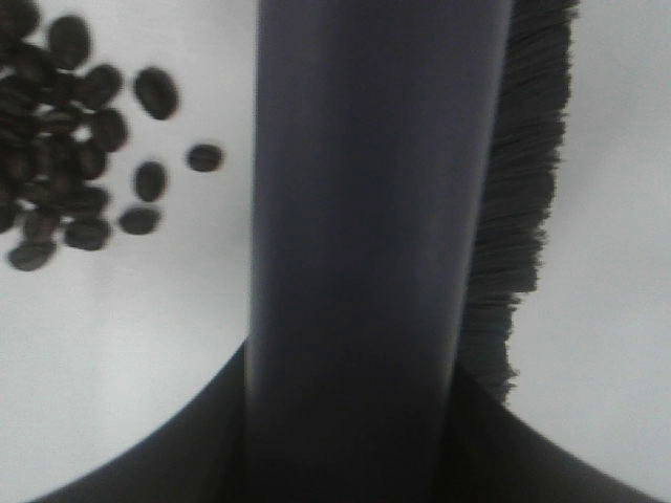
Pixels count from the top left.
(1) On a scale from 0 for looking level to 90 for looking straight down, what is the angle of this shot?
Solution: 65°
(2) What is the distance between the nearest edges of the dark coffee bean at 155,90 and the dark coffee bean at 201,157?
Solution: 1cm
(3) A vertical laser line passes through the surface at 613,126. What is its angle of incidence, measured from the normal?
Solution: 0°
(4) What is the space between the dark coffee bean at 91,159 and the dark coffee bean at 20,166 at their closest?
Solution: 1cm
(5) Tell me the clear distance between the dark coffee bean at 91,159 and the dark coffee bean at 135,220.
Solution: 1cm
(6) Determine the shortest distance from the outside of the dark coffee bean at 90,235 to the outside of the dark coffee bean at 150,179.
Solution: 1cm
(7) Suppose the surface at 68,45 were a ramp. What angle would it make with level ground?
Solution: 6°
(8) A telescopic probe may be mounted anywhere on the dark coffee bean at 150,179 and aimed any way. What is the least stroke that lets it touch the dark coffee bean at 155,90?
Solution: 1cm
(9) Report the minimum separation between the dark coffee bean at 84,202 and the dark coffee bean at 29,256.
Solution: 1cm
